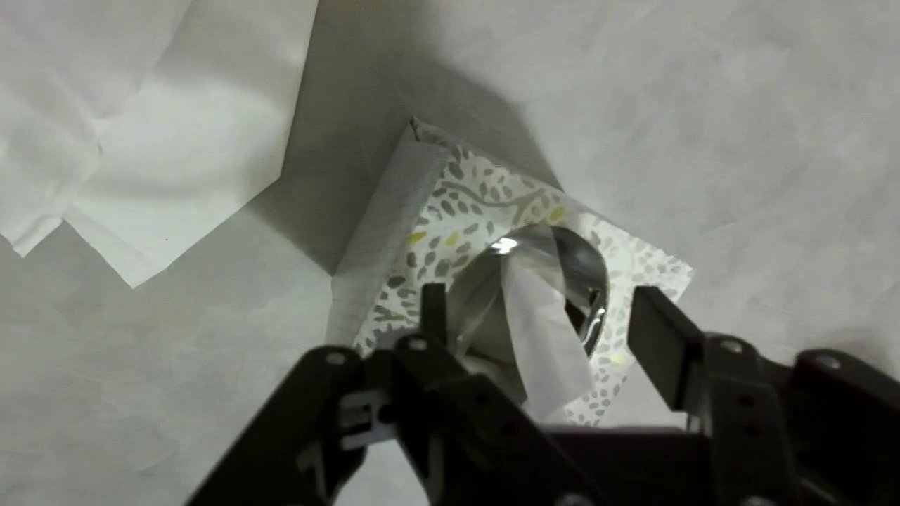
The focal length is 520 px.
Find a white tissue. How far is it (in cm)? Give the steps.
Location: (551, 359)
Endpoints: (513, 343), (573, 329)
Apparent size = √((573 − 513)² + (343 − 329)²) = 62 px
Actual size ≈ 2.0 cm
Depth = focal length × actual size / apparent size = 520 × 2.0 / 62 = 16.8 cm
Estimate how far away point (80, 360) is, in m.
0.309
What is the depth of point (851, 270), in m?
0.379
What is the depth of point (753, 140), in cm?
33.2
